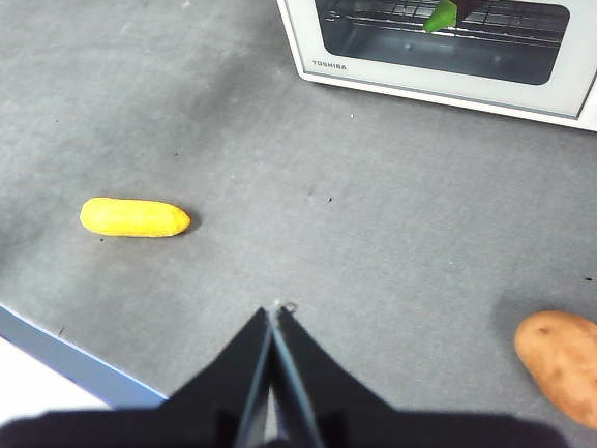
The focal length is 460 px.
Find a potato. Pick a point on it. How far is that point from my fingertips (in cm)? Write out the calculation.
Where the fingertips would meet: at (273, 318), depth ≈ 13.4 cm
Potato: at (561, 365), depth ≈ 34.0 cm
Ahead = object depth - fingertip depth = 34.0 - 13.4 = 20.6 cm
Right of the fingertips ≈ 20.8 cm
Down from the fingertips ≈ 7.4 cm
Distance = √(ahead² + right² + down²) = √(20.6² + 20.8² + 7.4²) = 30.2 cm
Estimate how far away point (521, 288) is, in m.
0.422
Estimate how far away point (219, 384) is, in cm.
8.7
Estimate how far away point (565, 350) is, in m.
0.341
